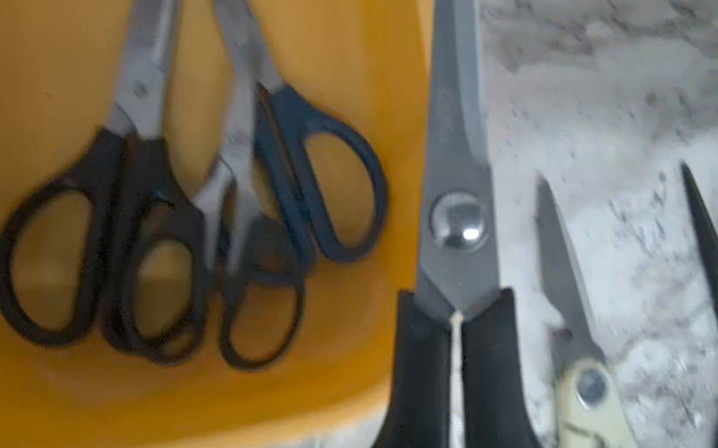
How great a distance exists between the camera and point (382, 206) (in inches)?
9.28

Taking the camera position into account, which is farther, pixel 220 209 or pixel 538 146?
pixel 538 146

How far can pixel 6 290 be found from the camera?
21.5 centimetres

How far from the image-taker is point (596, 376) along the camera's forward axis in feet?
0.779

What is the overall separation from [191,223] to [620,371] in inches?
7.38

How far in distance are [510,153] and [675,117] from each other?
3.57 inches

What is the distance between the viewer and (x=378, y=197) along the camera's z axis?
236 mm

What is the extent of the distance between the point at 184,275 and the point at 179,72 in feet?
0.244

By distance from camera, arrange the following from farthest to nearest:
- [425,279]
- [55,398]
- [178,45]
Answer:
[178,45] > [55,398] > [425,279]

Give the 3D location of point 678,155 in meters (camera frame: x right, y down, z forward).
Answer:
(0.157, -0.031, 0.270)

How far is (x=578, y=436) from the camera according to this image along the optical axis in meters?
0.234

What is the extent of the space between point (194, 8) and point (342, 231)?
102 millimetres

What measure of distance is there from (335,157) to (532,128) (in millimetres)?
91

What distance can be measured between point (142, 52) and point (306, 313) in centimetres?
11.0

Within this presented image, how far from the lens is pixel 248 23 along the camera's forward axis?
0.798 ft

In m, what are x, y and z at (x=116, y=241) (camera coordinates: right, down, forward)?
(-0.083, 0.007, 0.223)

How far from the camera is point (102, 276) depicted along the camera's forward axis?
0.224m

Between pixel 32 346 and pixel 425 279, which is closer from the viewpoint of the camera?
pixel 425 279

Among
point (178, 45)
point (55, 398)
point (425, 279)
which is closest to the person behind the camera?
point (425, 279)

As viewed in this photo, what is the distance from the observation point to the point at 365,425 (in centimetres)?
23.1

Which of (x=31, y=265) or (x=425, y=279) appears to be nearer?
(x=425, y=279)

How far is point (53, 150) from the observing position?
23.4 cm

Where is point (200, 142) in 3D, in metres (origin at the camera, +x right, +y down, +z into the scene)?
(-0.059, -0.029, 0.241)
